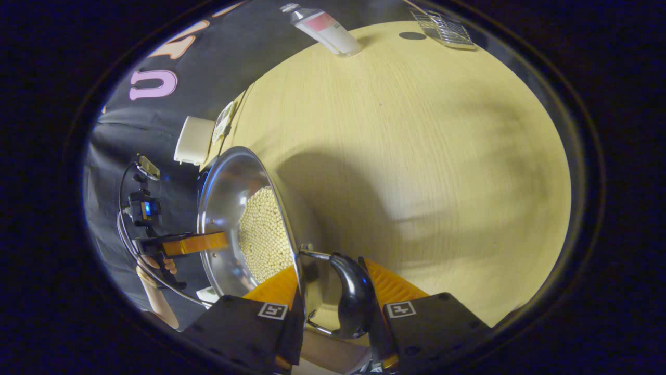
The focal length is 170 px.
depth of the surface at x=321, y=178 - 19 cm.
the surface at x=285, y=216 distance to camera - 10 cm.
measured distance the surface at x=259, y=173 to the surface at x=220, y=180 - 8 cm.
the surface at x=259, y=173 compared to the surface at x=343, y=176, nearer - The surface at x=343, y=176.
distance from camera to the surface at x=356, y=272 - 9 cm.
